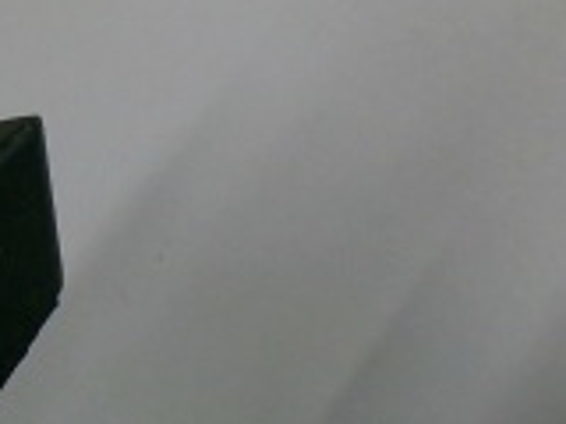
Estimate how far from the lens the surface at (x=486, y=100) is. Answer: About 16.3 centimetres.
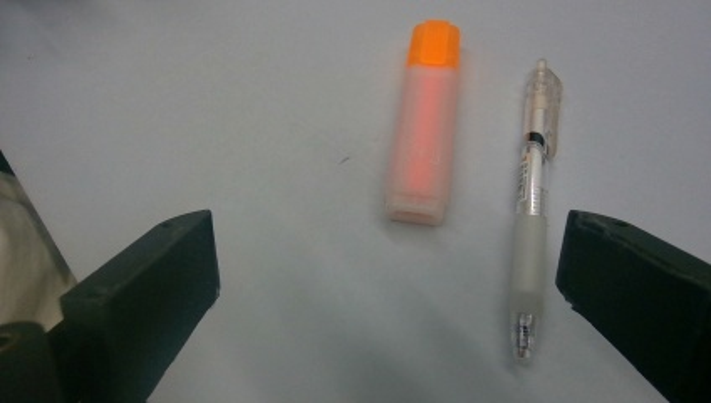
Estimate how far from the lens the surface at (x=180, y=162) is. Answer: About 17.8 centimetres.
